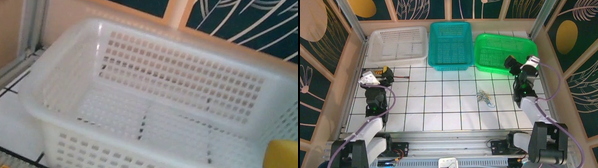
Q1. How far forward along the gripper's pointing direction does the white perforated plastic basket at x=173, y=90 sit relative to the gripper's fingertips?
A. 20.9 cm B. 33.6 cm
A1. B.

Q2. You're trying to reach the white perforated plastic basket at x=173, y=90. Move left or right?
A. right B. left
A2. A.

